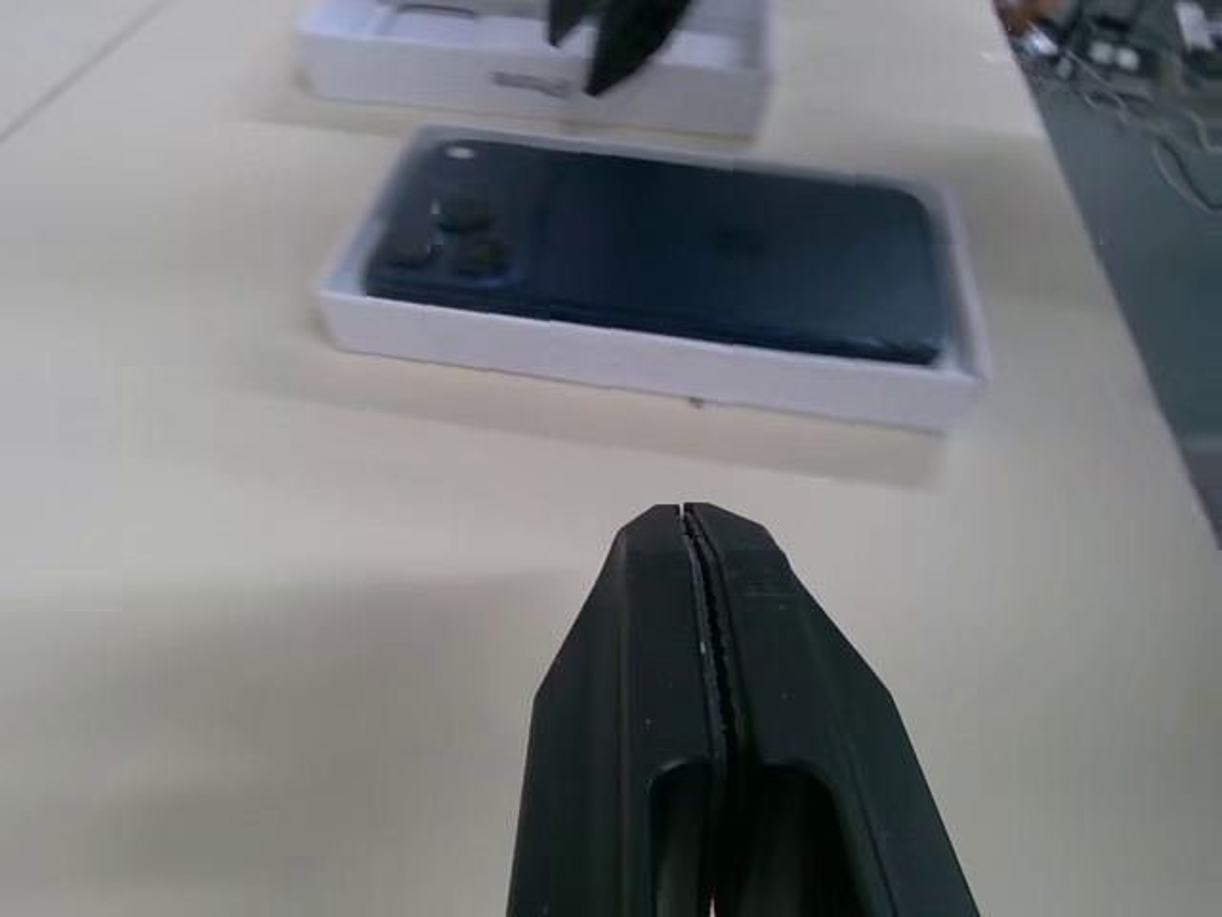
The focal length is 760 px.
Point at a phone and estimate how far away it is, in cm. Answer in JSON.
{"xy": [478, 247], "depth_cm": 20.0}
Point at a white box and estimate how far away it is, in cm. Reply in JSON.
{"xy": [485, 62], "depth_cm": 27.6}
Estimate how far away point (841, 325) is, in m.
0.187
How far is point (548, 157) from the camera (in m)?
0.224
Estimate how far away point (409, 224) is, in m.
0.204
